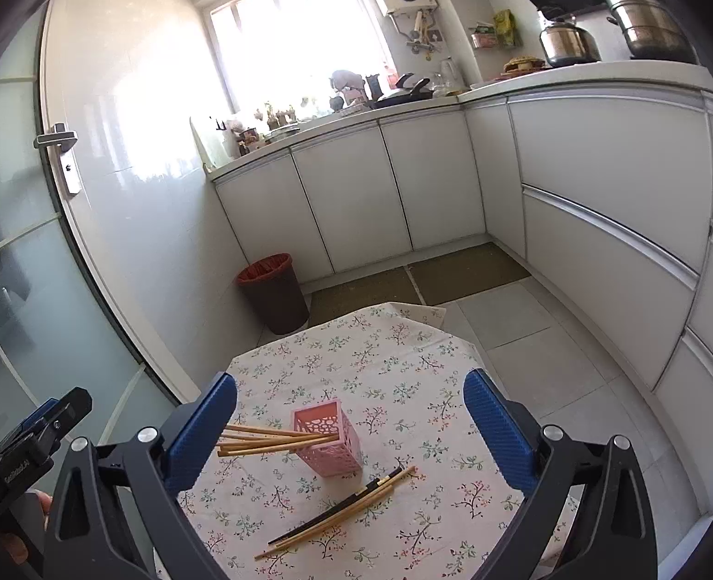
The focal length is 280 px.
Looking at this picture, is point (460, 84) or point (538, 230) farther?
point (460, 84)

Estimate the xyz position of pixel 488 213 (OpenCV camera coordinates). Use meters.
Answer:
(0.639, -0.370, 1.242)

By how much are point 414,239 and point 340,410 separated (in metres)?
1.111

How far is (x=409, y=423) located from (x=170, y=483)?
427 mm

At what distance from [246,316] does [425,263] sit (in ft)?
2.963

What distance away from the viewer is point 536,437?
65 millimetres

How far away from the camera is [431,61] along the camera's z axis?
1.310 metres

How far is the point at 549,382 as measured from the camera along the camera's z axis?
0.632 metres

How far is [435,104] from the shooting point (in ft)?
3.346

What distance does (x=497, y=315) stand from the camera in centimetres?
93.9

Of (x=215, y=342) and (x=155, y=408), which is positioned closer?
(x=155, y=408)

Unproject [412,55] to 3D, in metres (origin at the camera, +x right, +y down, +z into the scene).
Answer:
(0.359, -1.473, 1.301)

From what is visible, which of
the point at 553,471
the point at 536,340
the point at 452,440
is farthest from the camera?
the point at 536,340

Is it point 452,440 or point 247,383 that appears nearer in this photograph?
point 452,440

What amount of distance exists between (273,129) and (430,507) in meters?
1.924

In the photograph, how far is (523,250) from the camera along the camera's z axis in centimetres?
100.4

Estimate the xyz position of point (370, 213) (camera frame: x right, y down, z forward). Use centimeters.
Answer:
(6.4, -35.1, 128.0)

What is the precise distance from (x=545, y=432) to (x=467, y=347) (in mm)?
508

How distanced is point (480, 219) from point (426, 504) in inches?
51.67

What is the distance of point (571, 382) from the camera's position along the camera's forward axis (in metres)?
0.596

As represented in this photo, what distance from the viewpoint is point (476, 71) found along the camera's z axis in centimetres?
112.3

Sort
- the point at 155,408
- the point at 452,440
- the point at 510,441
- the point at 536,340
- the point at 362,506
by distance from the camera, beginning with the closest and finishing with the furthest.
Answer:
1. the point at 510,441
2. the point at 362,506
3. the point at 452,440
4. the point at 155,408
5. the point at 536,340

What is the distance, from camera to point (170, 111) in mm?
841
